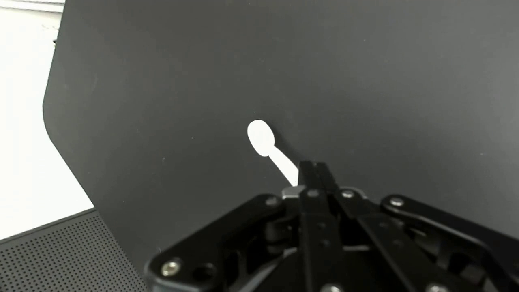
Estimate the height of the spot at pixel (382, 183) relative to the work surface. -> Its height is 0.0 centimeters.
